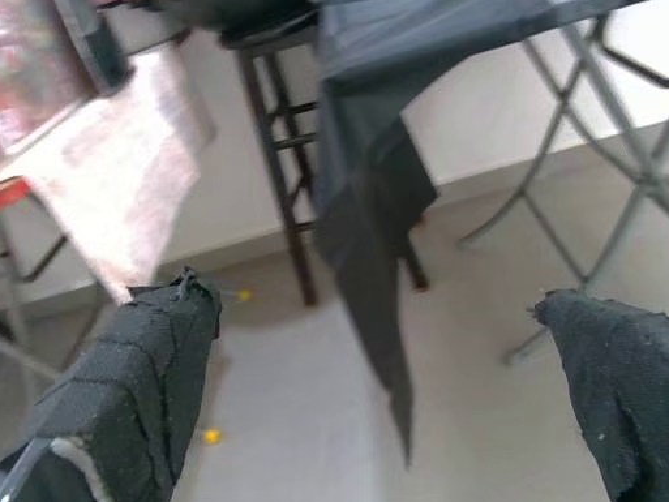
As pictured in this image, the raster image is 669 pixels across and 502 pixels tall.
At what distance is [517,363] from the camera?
1.03m

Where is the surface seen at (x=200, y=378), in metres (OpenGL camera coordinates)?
(-0.023, -0.022, -0.091)

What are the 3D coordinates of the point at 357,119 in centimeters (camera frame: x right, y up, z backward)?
(2.2, 12.0, -48.1)

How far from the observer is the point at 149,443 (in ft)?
0.24

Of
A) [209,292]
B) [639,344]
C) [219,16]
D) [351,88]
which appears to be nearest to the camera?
[639,344]

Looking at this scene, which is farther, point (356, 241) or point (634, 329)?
point (356, 241)

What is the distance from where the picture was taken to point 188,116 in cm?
102.3

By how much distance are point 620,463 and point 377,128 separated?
1.426 ft

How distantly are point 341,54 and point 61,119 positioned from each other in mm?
432

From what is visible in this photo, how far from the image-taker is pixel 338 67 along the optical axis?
0.48 m

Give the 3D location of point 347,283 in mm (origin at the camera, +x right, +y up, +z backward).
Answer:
(14, -33, -532)

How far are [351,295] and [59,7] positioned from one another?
0.58 meters

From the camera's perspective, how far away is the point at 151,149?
85.6cm

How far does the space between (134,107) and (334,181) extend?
1.647 feet

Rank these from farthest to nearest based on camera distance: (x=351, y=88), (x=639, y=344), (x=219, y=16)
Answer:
(x=219, y=16) > (x=351, y=88) > (x=639, y=344)

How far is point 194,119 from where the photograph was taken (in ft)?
3.46

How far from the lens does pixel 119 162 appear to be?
2.490ft

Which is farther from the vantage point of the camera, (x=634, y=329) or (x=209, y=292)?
(x=209, y=292)

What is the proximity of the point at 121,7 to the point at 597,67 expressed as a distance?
84.9cm

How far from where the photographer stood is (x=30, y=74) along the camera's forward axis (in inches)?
27.36

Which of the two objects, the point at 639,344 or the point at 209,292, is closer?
the point at 639,344

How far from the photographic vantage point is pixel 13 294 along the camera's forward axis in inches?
37.13

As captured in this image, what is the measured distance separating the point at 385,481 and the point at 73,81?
0.80 meters
